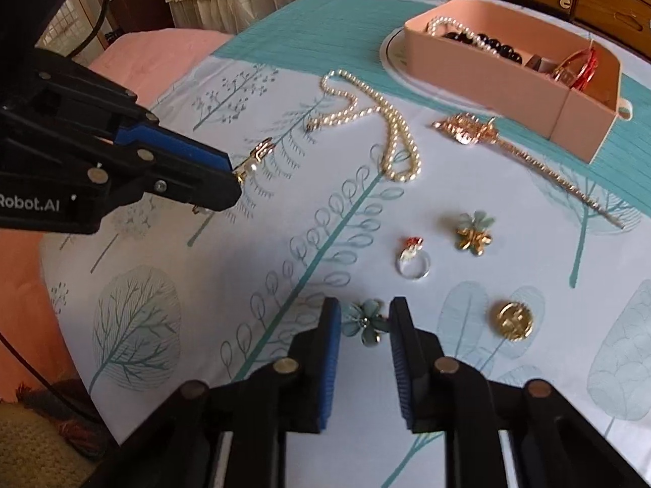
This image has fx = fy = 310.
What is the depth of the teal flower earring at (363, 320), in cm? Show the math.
Physical size ≈ 2.2 cm
Opposite edges: (360, 304), (369, 347)
Size in the image = √((369 − 360)² + (347 − 304)²) = 44 px
Depth = focal length × physical size / size in the image = 310 × 2.2 / 44 = 15.5 cm
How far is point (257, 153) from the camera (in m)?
0.212
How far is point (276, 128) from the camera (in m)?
0.226
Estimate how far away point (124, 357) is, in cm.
14.3
